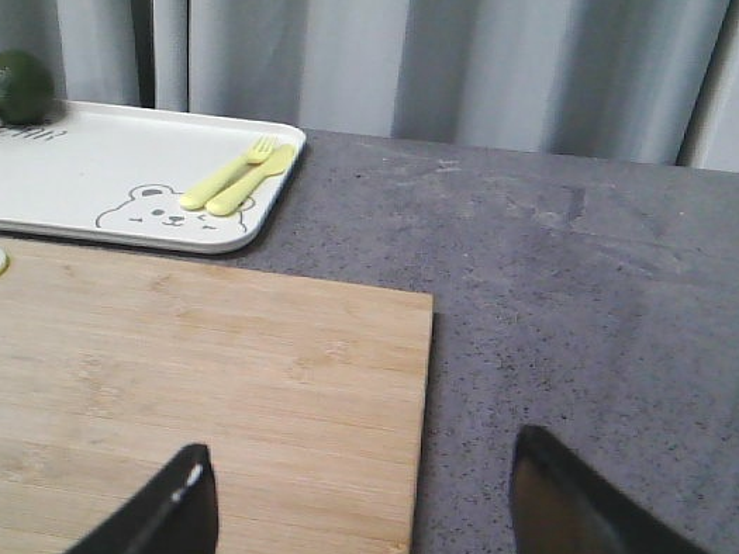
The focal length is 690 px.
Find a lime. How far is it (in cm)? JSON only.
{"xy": [14, 80], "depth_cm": 64.5}
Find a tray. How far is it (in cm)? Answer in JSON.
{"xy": [102, 173], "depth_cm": 60.0}
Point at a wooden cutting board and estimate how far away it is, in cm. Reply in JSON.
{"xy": [65, 376], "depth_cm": 35.7}
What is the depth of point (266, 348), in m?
0.39
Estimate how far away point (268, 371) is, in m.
0.37
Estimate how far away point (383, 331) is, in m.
0.41
